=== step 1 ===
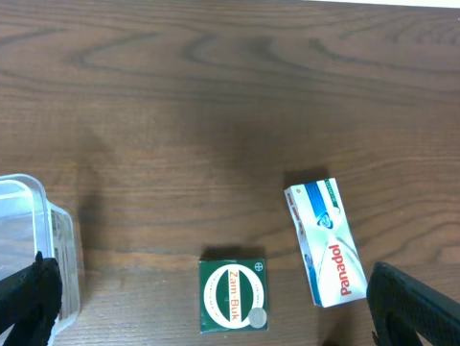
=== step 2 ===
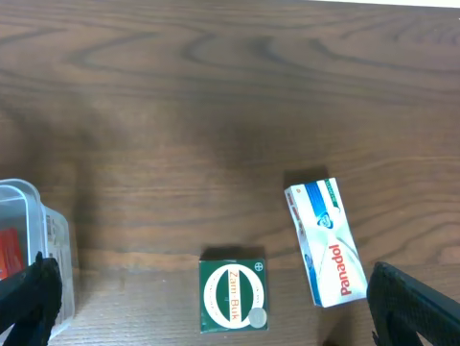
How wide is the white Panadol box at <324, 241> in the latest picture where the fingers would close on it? 5.2 centimetres
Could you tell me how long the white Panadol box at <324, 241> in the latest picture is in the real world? 11.7 centimetres
